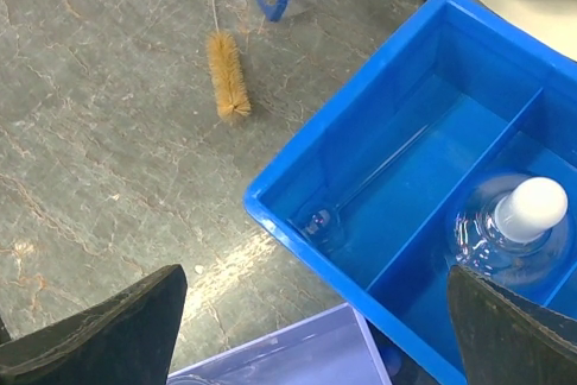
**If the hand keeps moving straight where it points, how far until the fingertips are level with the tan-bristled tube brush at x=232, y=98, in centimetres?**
23.8 centimetres

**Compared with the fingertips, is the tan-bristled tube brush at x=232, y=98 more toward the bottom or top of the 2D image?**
top

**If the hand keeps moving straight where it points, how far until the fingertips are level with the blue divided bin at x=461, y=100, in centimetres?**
22.4 centimetres

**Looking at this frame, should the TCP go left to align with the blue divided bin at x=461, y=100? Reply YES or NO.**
NO

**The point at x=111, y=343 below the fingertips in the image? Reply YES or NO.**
YES

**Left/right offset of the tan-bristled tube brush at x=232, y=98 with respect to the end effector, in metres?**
0.069 metres to the left

